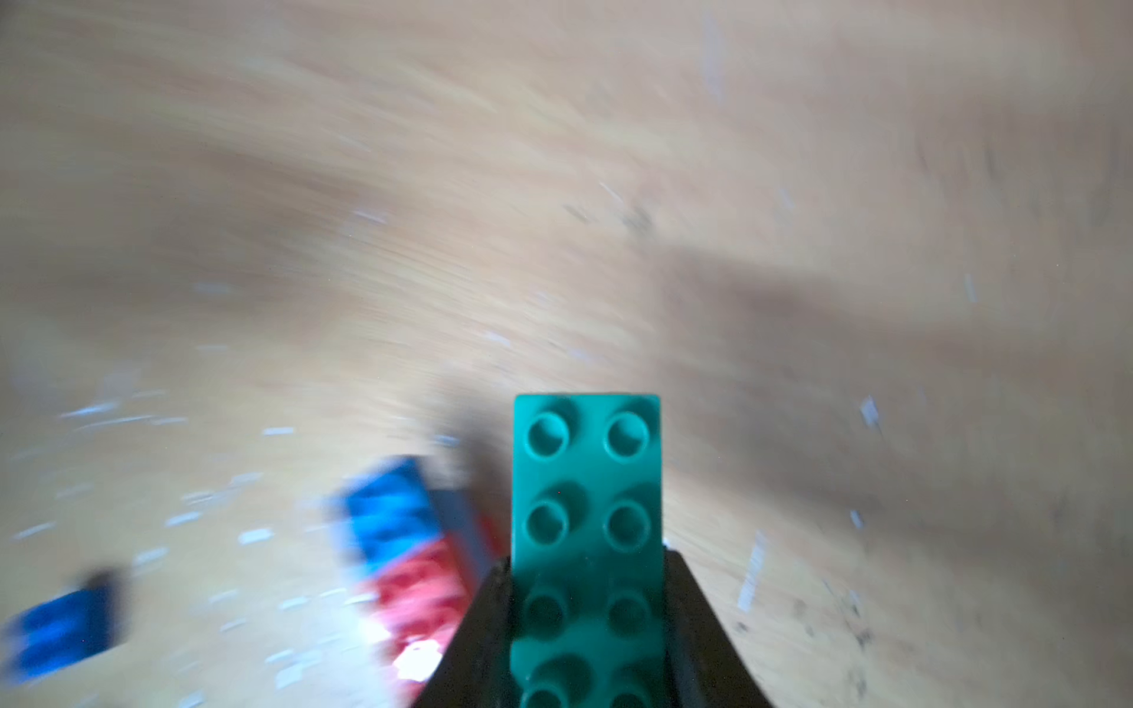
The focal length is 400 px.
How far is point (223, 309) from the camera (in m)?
0.247
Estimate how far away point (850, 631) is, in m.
0.164
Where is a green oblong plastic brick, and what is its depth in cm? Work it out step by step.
Position in the image: (588, 554)
Edges: (511, 551), (662, 551)
Apparent size = 662 - 511 = 151 px
Actual size ≈ 3.0 cm
Distance = focal length × actual size / apparent size = 400 × 3.0 / 151 = 7.9 cm
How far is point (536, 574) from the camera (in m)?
0.078
